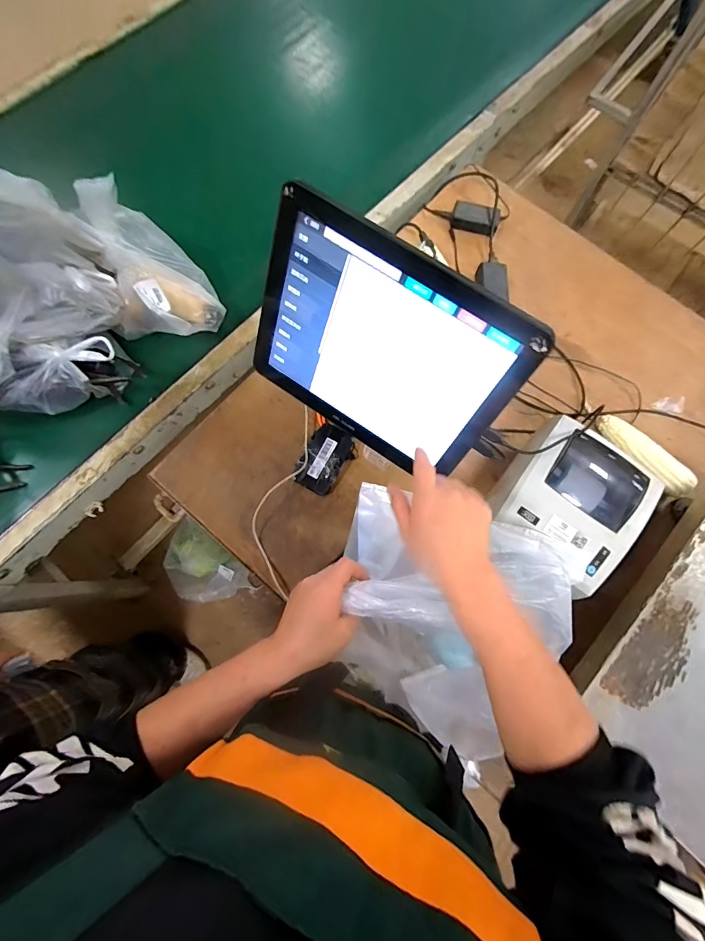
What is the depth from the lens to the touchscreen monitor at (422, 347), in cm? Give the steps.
Edge pixels: (280, 199), (547, 356)
Actual size across the line of sight ≈ 41.6 cm
Size in pixels = sqrt((547 - 280)^2 + (356 - 199)^2) = 310 px
Focal length ≈ 400 px
Depth = focal length * actual size / size in pixels = 400 * 41.6 / 310 = 53.7 cm
